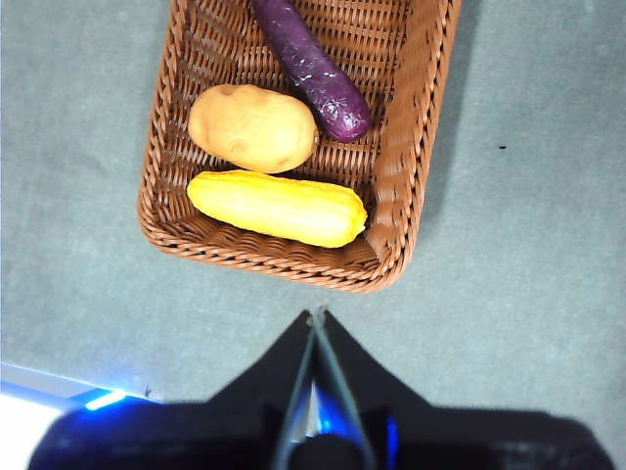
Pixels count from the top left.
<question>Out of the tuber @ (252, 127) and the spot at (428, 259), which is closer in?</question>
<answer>Closer: the tuber @ (252, 127)</answer>
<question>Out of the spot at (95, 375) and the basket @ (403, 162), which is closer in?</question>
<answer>Closer: the basket @ (403, 162)</answer>
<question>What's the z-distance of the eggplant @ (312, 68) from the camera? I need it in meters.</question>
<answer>0.305 meters, roughly.</answer>
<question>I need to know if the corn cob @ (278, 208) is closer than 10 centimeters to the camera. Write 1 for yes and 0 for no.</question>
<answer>0</answer>
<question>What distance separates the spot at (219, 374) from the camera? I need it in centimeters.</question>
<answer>The spot at (219, 374) sits about 36.9 centimeters away.</answer>
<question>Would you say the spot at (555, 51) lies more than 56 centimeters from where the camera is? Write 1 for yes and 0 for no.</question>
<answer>0</answer>
